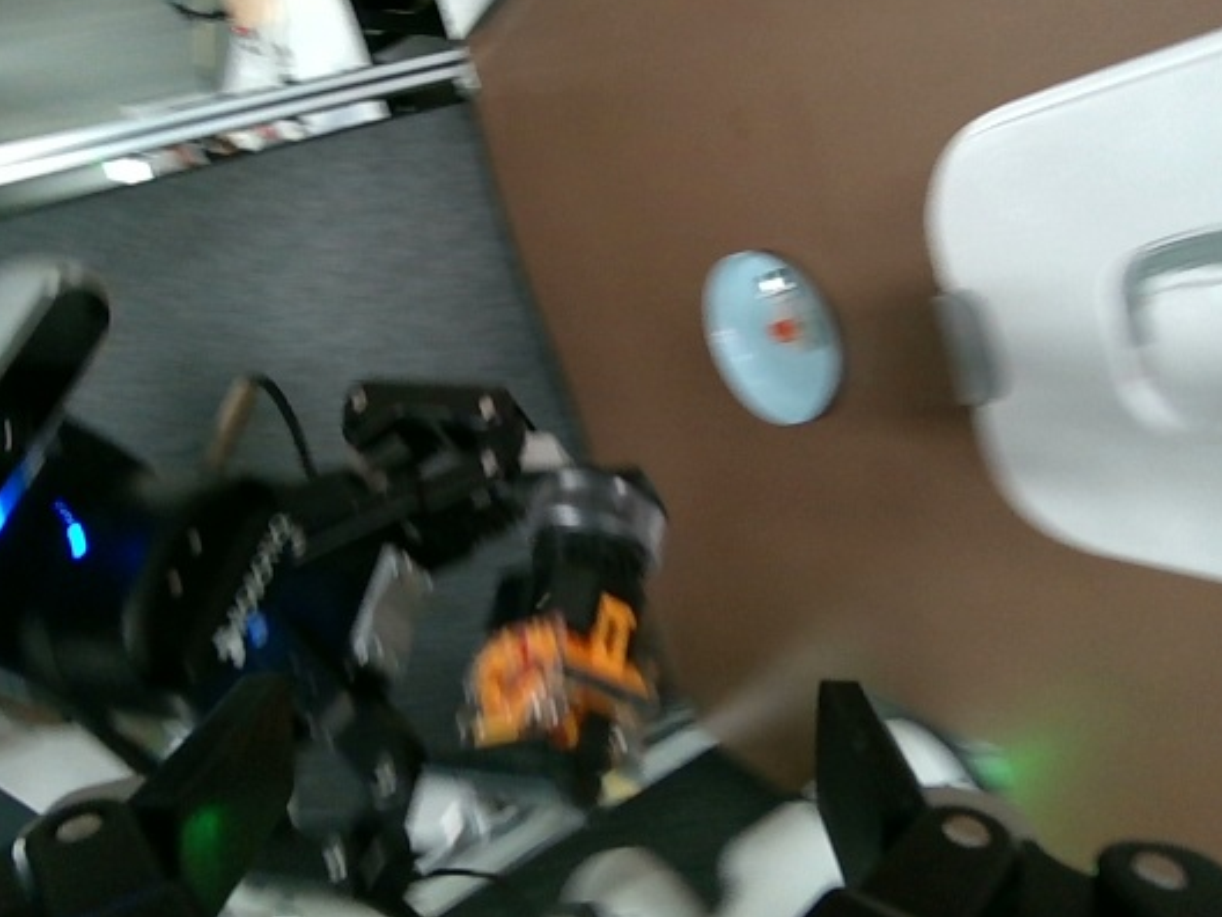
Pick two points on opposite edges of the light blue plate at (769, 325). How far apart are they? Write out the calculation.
Real size ≈ 18.6 cm
Edge pixels: (731, 255), (813, 418)
Size in pixels = √((813 - 731)² + (418 - 255)²) = 182 px
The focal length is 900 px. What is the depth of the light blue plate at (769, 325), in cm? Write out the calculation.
Distance from the camera = focal length · real size / size in pixels = 900 · 18.6 / 182 = 92.0 cm
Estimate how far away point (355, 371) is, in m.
1.407
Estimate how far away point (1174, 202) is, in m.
0.370
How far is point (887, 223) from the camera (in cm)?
73.2
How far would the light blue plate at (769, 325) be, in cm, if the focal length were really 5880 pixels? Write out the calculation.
Distance from the camera = focal length · real size / size in pixels = 5880 · 18.6 / 182 = 600.9 cm
